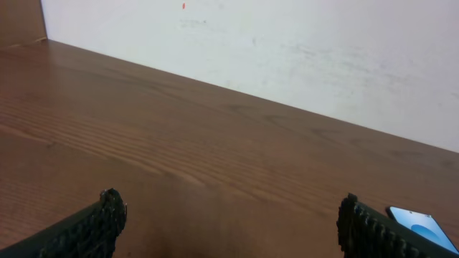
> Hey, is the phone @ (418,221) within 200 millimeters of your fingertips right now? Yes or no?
No
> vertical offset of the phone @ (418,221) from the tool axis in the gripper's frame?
Down 208 millimeters
